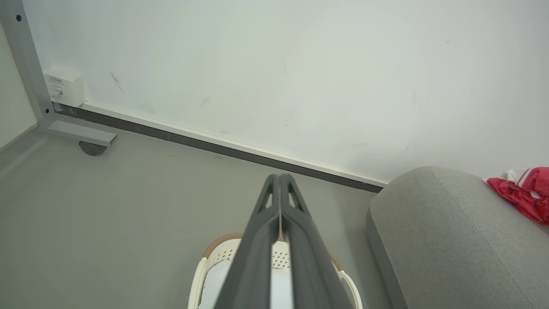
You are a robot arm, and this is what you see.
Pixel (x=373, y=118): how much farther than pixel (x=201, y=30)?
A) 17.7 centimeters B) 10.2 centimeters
A

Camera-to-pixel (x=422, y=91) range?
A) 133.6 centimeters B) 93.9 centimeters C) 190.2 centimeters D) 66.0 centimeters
D

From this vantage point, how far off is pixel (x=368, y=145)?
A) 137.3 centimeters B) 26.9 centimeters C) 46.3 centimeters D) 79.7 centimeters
D

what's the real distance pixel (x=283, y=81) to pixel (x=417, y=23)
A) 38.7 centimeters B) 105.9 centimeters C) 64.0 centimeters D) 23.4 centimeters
A

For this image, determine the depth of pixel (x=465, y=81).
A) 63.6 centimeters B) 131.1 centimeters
A

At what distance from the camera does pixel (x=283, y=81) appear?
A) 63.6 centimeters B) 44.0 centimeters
A

